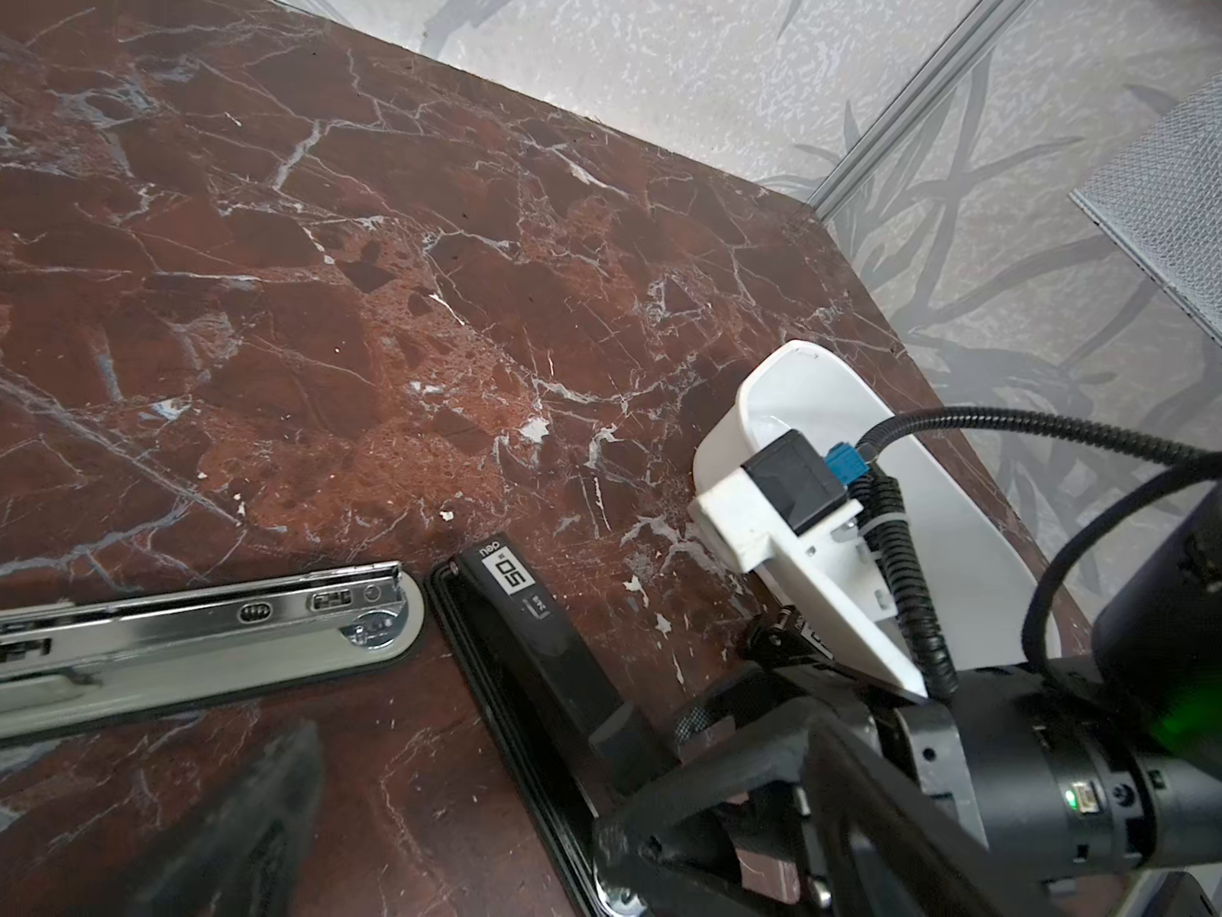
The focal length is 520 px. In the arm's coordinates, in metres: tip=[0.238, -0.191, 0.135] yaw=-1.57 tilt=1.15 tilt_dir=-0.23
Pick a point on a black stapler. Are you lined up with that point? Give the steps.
Black stapler: pixel (528, 627)
Spot straight below the gripper: (395, 806)
Gap right in the picture ≈ 0.031 m
Gap up in the picture ≈ 0.053 m
Picture right, in the arm's axes = (cos(yaw), sin(yaw)) = (cos(-1.57), sin(-1.57)) = (0.001, -1.000)
Picture up, in the arm's axes = (-sin(yaw), cos(yaw)) = (1.000, 0.001)
Move = gap right × picture right + gap up × picture up = 0.031 × (0.001, -1.000) + 0.053 × (1.000, 0.001) = (0.053, -0.031) m
Goal = tip + move = (0.238, -0.191) + (0.053, -0.031) = (0.291, -0.222) m
Length of the move = √(0.053² + (-0.031)²) = 0.061 m
Lined up (within 0.02 m)? 0.061 ≥ 0.02, so no
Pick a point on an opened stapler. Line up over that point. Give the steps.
Opened stapler: pixel (108, 650)
Spot straight below the gripper: (395, 806)
Gap right in the picture ≈ -0.096 m
Gap up in the picture ≈ 0.033 m
Picture right, in the arm's axes = (cos(yaw), sin(yaw)) = (cos(-1.57), sin(-1.57)) = (0.001, -1.000)
Picture up, in the arm's axes = (-sin(yaw), cos(yaw)) = (1.000, 0.001)
Move = gap right × picture right + gap up × picture up = -0.096 × (0.001, -1.000) + 0.033 × (1.000, 0.001) = (0.033, 0.096) m
Goal = tip + move = (0.238, -0.191) + (0.033, 0.096) = (0.271, -0.095) m
Length of the move = √(0.033² + 0.096²) = 0.102 m
Lined up before moving (within 0.02 m)? 0.102 ≥ 0.02, so no
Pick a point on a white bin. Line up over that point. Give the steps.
White bin: pixel (822, 380)
Spot straight below the gripper: (395, 806)
Gap right in the picture ≈ 0.252 m
Gap up in the picture ≈ 0.250 m
Picture right, in the arm's axes = (cos(yaw), sin(yaw)) = (cos(-1.57), sin(-1.57)) = (0.001, -1.000)
Picture up, in the arm's axes = (-sin(yaw), cos(yaw)) = (1.000, 0.001)
Move = gap right × picture right + gap up × picture up = 0.252 × (0.001, -1.000) + 0.250 × (1.000, 0.001) = (0.250, -0.252) m
Goal = tip + move = (0.238, -0.191) + (0.250, -0.252) = (0.488, -0.443) m
Length of the move = √(0.250² + (-0.252)²) = 0.355 m
Lined up before moving (within 0.02 m)? 0.355 ≥ 0.02, so no
